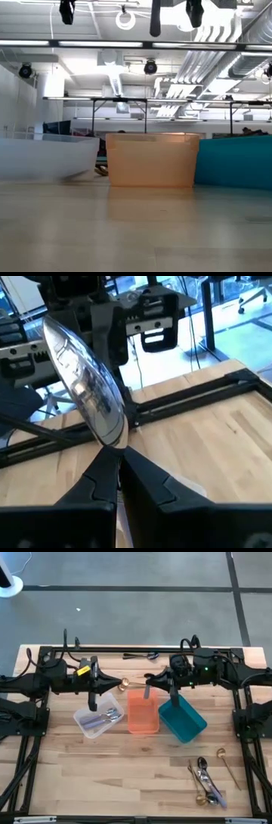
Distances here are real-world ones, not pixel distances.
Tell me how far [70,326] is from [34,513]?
20.3cm

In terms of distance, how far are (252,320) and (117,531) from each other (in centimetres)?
322.1

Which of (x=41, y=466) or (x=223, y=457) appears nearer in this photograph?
(x=223, y=457)

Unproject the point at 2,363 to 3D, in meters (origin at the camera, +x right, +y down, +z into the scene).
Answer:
(-0.131, -0.048, 0.225)

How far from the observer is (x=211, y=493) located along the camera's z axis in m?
0.47

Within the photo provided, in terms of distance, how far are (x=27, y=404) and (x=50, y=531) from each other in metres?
1.85

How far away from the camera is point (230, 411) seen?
0.63 metres

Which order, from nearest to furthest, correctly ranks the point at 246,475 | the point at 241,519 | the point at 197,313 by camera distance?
1. the point at 241,519
2. the point at 246,475
3. the point at 197,313

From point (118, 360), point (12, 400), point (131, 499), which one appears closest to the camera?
point (131, 499)

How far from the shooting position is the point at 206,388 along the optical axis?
2.301 ft

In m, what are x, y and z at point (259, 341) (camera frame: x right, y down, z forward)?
(1.226, -0.712, 2.651)

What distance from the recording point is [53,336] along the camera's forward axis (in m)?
0.09

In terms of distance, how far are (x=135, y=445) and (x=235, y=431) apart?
223 millimetres

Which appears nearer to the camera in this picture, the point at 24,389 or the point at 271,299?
the point at 24,389

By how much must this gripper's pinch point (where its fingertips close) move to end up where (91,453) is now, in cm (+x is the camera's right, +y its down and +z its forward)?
(-10.8, 8.9, 50.9)

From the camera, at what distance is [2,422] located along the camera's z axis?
0.57m

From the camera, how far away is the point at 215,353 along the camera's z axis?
2673 mm

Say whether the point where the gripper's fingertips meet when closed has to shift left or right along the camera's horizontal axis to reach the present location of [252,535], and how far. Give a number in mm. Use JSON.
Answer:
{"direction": "right", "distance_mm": 23}

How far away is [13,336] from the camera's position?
0.22m

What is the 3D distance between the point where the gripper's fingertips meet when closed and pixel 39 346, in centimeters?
17.0

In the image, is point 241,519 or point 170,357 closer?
point 241,519

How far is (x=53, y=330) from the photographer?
3.51 inches

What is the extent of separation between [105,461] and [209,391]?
652 millimetres

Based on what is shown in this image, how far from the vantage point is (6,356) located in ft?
0.73

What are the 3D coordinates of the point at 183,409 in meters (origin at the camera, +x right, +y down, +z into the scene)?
(0.121, -0.005, 0.665)

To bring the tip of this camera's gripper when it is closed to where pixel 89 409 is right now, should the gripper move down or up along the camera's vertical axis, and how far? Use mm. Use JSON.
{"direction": "up", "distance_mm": 19}

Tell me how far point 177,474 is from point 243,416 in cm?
21.7
